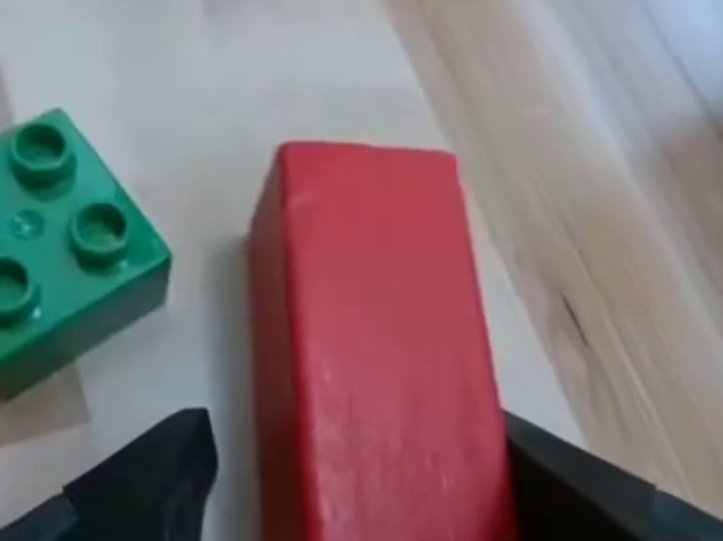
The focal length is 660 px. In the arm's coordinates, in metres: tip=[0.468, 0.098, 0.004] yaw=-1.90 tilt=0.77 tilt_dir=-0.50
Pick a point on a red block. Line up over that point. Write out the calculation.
Red block: pixel (379, 424)
Spot straight below the gripper: (330, 441)
Error right in the image ≈ -0.001 m
Error up in the image ≈ -0.004 m
Image right, in the arm's axes = (cos(yaw), sin(yaw)) = (cos(-1.90), sin(-1.90)) = (-0.323, -0.946)
Image up, in the arm's axes = (-sin(yaw), cos(yaw)) = (0.946, -0.323)
Move = error right × image right + error up × image up = -0.001 × (-0.323, -0.946) + (-0.004) × (0.946, -0.323) = (-0.003, 0.002) m
Goal = tip + move = (0.468, 0.098) + (-0.003, 0.002) = (0.465, 0.100) m
Distance to move = √((-0.003)² + 0.002²) = 0.004 m
Lined up to begin with (within 0.02 m)? 0.004 < 0.02, so yes
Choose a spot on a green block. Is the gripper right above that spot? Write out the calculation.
Green block: pixel (31, 243)
Spot straight below the gripper: (330, 441)
Error right in the image ≈ -0.048 m
Error up in the image ≈ 0.023 m
Image right, in the arm's axes = (cos(yaw), sin(yaw)) = (cos(-1.90), sin(-1.90)) = (-0.323, -0.946)
Image up, in the arm's axes = (-sin(yaw), cos(yaw)) = (0.946, -0.323)
Move = error right × image right + error up × image up = -0.048 × (-0.323, -0.946) + 0.023 × (0.946, -0.323) = (0.037, 0.038) m
Goal = tip + move = (0.468, 0.098) + (0.037, 0.038) = (0.505, 0.136) m
Distance to move = √(0.037² + 0.038²) = 0.053 m
Lined up (within 0.02 m)? 0.053 ≥ 0.02, so no
